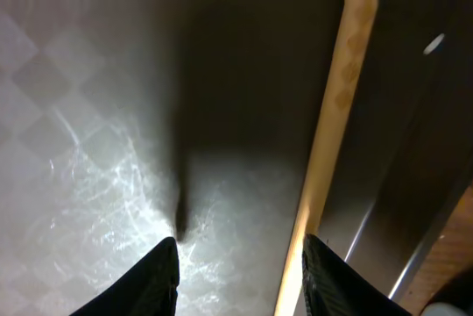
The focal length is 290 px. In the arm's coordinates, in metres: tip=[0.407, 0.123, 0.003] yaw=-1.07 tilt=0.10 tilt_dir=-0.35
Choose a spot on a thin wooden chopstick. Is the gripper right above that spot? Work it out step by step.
Thin wooden chopstick: at (335, 104)
Going straight down, the gripper lands at: (232, 240)
Error right in the picture ≈ 0.030 m
Error up in the picture ≈ 0.051 m
Picture right, in the arm's axes = (cos(yaw), sin(yaw)) = (cos(-1.07), sin(-1.07)) = (0.480, -0.877)
Picture up, in the arm's axes = (-sin(yaw), cos(yaw)) = (0.877, 0.480)
Move = error right * picture right + error up * picture up = 0.030 * (0.480, -0.877) + 0.051 * (0.877, 0.480) = (0.059, -0.002) m
New position = tip + move = (0.407, 0.123) + (0.059, -0.002) = (0.466, 0.121) m
Length of the move = sqrt(0.059^2 + (-0.002)^2) = 0.059 m
Lined up (within 0.02 m)? 0.059 >= 0.02, so no
